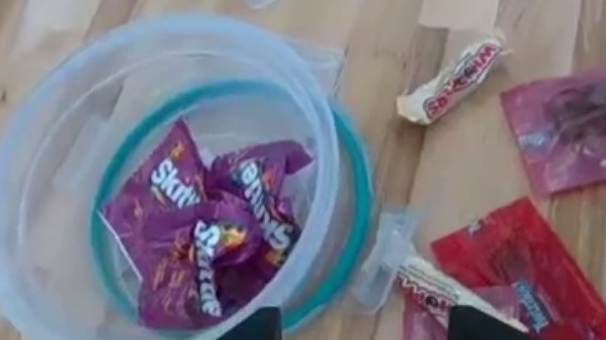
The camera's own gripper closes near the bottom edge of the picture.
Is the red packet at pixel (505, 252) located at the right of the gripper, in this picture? yes
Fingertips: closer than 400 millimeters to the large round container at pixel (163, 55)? yes
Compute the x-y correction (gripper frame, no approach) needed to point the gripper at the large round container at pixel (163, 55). 90 millimeters to the left, 50 millimeters up
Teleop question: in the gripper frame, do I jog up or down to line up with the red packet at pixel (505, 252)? down
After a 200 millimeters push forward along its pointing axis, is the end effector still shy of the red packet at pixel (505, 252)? no
